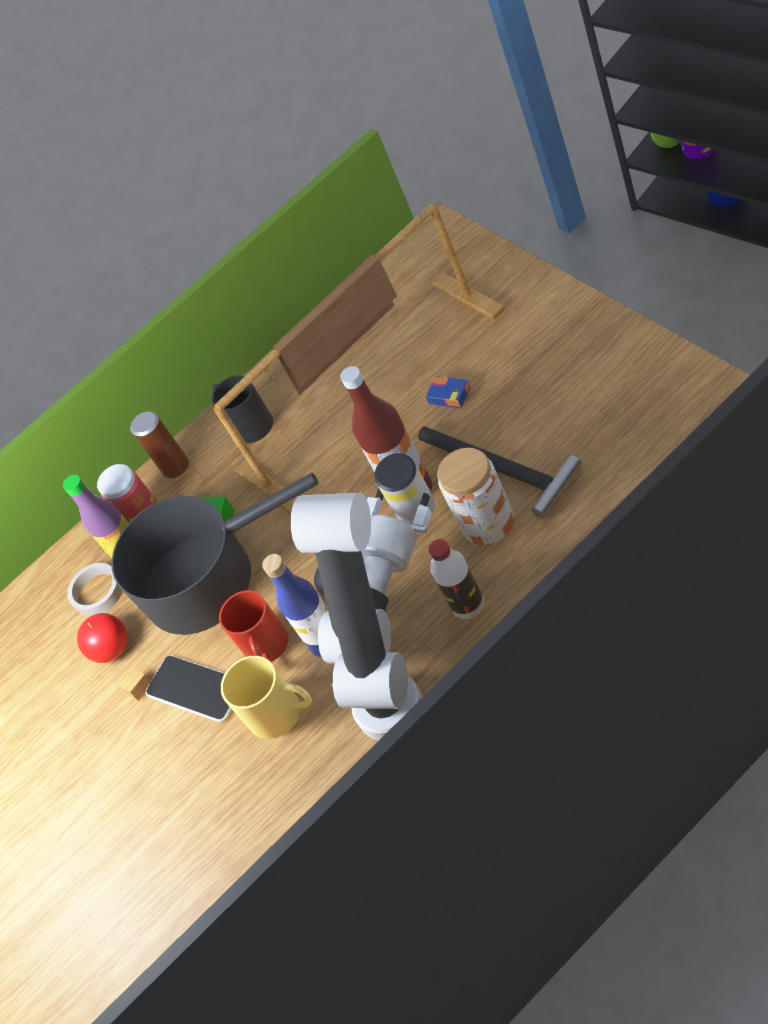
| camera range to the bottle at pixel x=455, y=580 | 2.14 m. |
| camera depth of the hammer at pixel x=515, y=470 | 2.33 m. |
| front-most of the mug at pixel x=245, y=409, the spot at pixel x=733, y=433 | The spot at pixel x=733, y=433. |
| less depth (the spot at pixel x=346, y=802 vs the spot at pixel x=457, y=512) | The spot at pixel x=346, y=802. |
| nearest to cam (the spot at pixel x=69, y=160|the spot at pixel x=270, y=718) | The spot at pixel x=270, y=718. |
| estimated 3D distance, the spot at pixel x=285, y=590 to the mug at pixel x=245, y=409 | 0.48 m. |
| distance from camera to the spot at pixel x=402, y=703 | 2.10 m. |
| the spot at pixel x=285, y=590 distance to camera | 2.14 m. |
